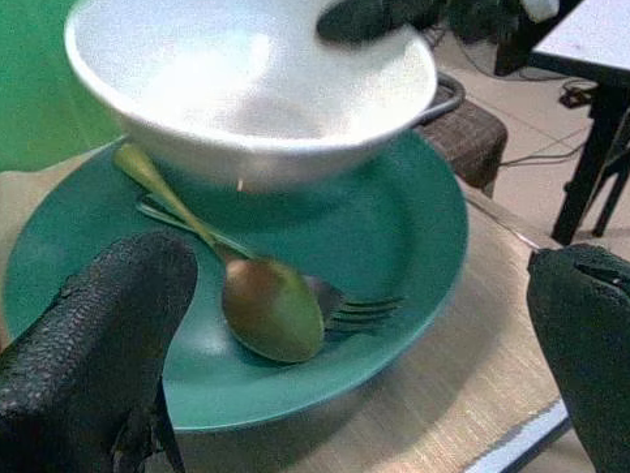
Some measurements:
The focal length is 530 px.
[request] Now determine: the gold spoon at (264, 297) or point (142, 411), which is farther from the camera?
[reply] The gold spoon at (264, 297)
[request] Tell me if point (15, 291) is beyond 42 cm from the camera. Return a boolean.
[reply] False
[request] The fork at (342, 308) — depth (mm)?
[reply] About 245 mm
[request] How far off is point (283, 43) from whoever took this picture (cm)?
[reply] About 30.9 cm
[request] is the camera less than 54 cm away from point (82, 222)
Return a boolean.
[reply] True
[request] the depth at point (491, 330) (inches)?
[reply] About 9.4 in
